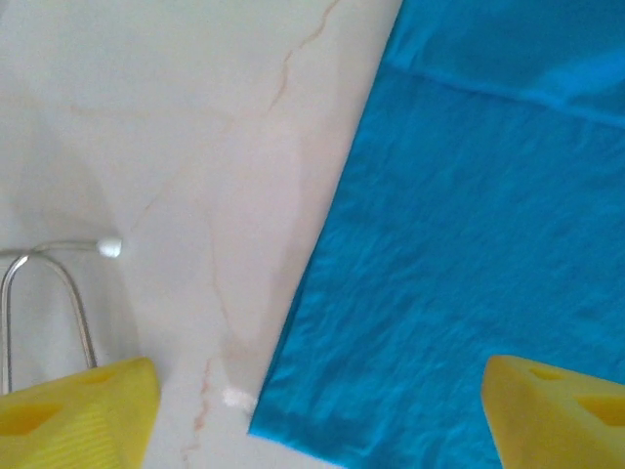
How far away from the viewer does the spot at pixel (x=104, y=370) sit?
~3.3 in
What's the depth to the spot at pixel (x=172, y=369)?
~9.3 in
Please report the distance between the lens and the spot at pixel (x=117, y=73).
~9.0 in
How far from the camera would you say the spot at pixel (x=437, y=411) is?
~8.6 in
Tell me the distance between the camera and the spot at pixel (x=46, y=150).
~9.3 in
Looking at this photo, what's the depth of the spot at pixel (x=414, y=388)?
~8.6 in
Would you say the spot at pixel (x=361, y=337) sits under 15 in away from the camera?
yes
